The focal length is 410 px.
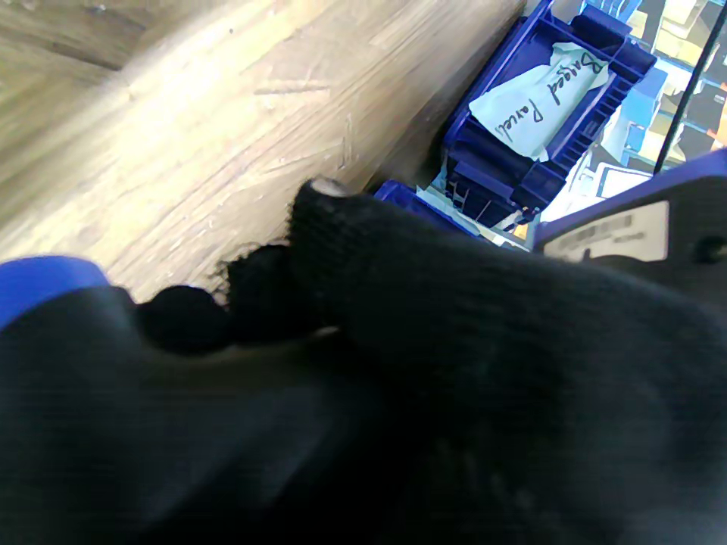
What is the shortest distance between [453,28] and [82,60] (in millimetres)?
276

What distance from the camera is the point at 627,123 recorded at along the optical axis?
821mm

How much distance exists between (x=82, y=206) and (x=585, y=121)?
0.464 meters

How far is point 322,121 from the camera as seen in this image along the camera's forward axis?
0.213 m

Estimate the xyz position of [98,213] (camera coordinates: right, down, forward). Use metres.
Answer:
(-0.081, -0.018, 0.121)

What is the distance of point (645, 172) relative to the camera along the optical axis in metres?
0.769

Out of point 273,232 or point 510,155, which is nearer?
point 273,232

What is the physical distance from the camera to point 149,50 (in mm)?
102

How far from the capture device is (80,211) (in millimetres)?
114

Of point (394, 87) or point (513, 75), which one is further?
point (513, 75)

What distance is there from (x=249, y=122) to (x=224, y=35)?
0.040 metres

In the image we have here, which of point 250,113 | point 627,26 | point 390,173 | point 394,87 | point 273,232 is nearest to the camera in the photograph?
point 250,113

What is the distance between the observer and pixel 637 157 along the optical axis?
785mm

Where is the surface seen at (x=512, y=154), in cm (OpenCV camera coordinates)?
(15.5, -12.5, 44.2)

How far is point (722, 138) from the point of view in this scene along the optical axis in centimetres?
82.3

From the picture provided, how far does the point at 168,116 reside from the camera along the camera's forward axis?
121 millimetres

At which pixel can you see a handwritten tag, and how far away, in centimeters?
[541, 99], 44.8 centimeters

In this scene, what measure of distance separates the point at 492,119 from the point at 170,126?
0.394 meters
